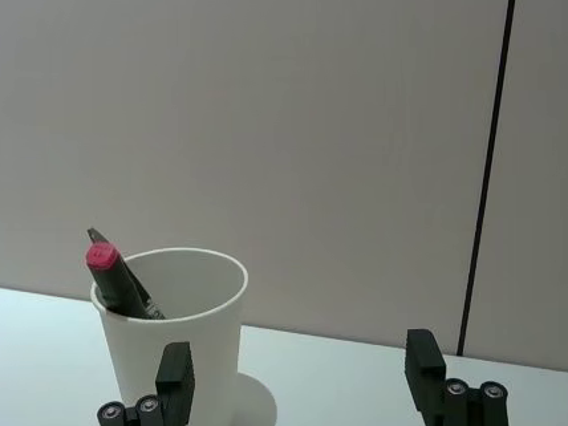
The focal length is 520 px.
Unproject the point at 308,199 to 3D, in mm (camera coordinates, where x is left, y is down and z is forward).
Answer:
(-18, -10, 380)

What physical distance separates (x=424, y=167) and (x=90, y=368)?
0.29m

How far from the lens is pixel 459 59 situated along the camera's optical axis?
316mm

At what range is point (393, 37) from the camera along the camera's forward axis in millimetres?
318

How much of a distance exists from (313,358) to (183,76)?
23.2cm

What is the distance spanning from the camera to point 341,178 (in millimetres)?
367

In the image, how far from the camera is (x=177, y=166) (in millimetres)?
397

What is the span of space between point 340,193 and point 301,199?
0.03 metres

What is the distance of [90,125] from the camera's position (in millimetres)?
404

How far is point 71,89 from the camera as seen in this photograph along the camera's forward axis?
39.6 centimetres

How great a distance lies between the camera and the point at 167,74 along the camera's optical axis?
0.37 metres

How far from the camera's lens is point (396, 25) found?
0.32 meters

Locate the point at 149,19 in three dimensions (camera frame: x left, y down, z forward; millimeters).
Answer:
(92, -133, 354)

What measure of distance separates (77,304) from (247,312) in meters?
0.16

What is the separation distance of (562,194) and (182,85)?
0.27 m

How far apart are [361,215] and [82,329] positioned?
252mm

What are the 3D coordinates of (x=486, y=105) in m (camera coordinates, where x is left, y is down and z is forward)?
(-0.128, -0.068, 0.327)

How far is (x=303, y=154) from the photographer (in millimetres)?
366
